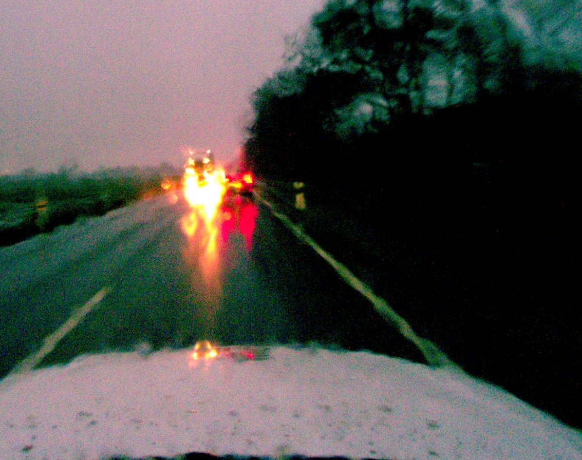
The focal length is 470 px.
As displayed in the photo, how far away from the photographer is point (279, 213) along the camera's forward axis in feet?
55.7

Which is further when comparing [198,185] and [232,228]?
[198,185]

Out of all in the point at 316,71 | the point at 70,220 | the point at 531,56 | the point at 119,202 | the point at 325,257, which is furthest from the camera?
the point at 119,202

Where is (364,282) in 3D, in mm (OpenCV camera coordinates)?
(897, 651, 6522)

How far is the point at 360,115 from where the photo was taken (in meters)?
35.2

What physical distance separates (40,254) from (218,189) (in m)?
9.90

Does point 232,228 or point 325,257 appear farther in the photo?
point 232,228

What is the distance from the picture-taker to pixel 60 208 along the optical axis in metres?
17.5

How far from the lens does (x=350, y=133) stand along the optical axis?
3097cm

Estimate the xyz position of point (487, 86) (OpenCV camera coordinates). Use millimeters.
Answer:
(5194, -3859, 13261)

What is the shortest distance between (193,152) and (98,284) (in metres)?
53.3

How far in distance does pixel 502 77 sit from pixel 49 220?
15995 mm

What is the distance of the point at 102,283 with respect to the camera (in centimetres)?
625

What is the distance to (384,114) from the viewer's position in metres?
28.2

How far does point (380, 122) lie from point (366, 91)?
5.88 feet

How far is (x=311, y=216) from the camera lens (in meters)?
17.5

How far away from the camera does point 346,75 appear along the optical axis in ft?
73.1

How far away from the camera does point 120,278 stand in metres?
6.63

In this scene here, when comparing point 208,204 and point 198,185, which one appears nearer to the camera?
point 208,204

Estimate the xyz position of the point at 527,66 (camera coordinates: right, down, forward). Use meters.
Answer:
(6.43, -4.54, 13.71)

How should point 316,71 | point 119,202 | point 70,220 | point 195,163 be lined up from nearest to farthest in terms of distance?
point 70,220 → point 316,71 → point 119,202 → point 195,163

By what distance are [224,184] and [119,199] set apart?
8102 millimetres

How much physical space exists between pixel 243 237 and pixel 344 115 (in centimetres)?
1471
